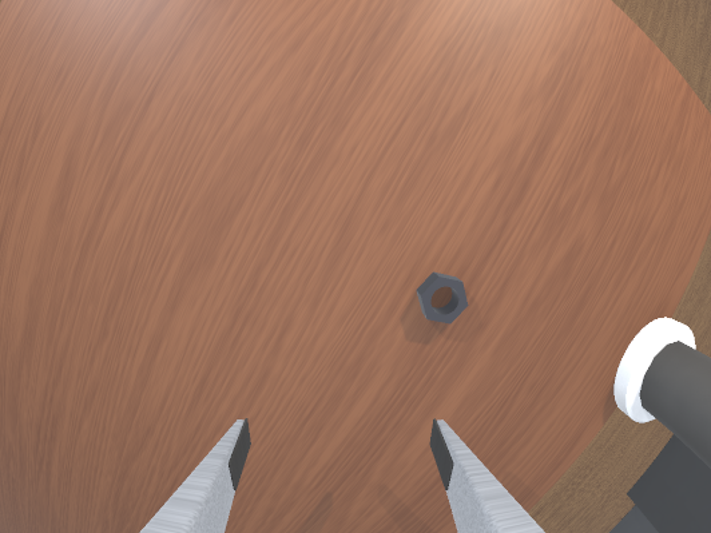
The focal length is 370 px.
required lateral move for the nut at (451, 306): right
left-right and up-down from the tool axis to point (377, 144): right 2.1 cm, up 13.5 cm
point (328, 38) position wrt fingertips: left 0.7 cm, up 20.1 cm, forward 7.2 cm
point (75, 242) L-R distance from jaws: left 18.2 cm
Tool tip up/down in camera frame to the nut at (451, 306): up
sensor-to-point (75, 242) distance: 21.1 cm
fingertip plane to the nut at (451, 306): 6.3 cm
